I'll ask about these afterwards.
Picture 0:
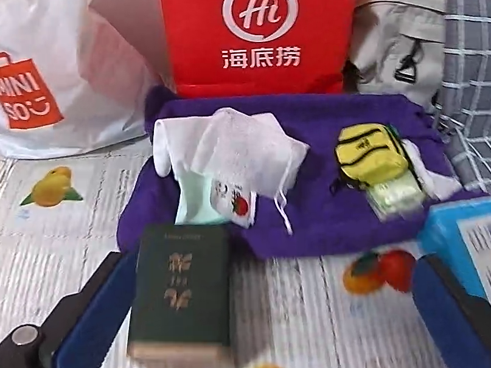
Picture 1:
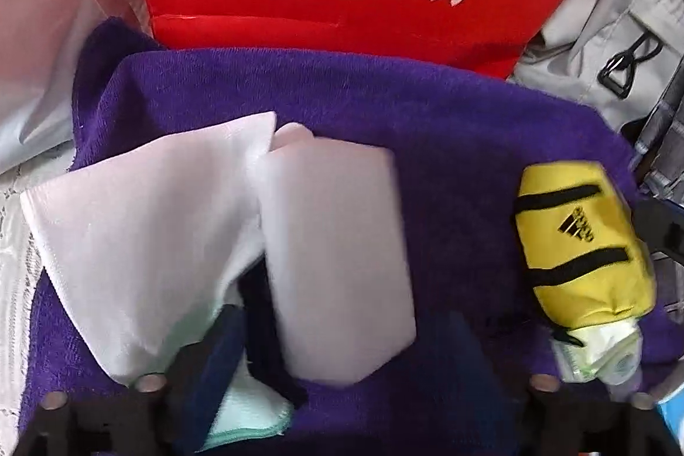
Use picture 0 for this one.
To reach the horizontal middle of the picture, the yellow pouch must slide left.
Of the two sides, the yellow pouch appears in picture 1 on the right.
